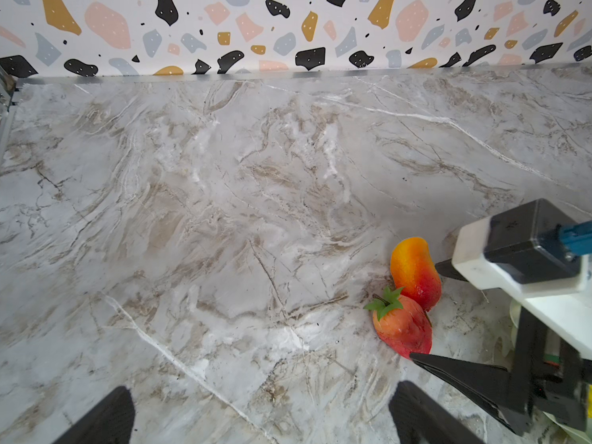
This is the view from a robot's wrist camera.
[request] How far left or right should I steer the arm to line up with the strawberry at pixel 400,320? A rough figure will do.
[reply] Right: 6 inches.
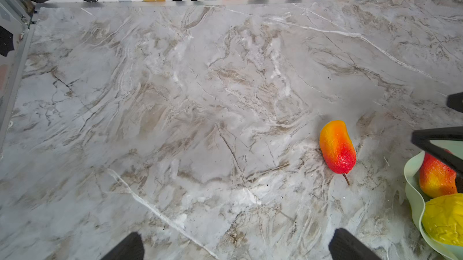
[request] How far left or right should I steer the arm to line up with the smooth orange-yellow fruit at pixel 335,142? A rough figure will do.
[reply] Right: 6 inches.
